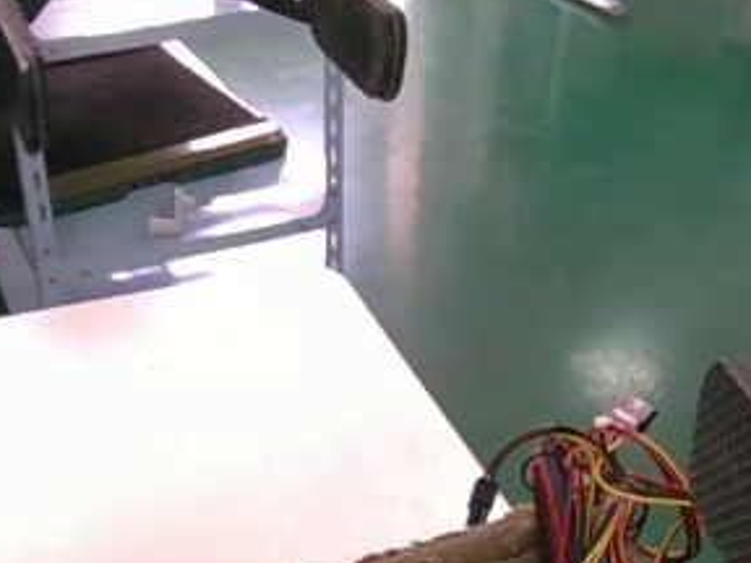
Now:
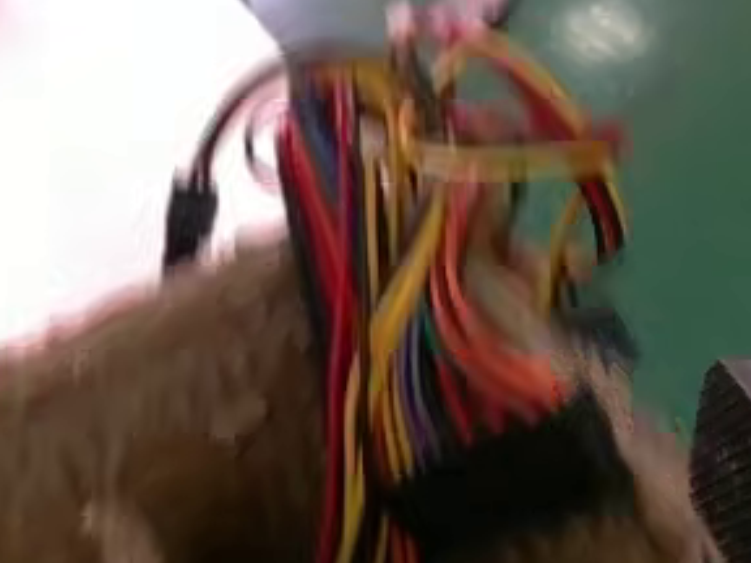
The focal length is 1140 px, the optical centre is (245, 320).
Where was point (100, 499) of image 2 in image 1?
out of view
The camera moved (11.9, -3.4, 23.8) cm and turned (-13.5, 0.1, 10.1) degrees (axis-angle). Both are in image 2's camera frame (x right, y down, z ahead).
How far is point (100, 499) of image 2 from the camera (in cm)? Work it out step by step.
In image 1: out of view, so can't triangulate
Estimated depth: about 29.1 cm
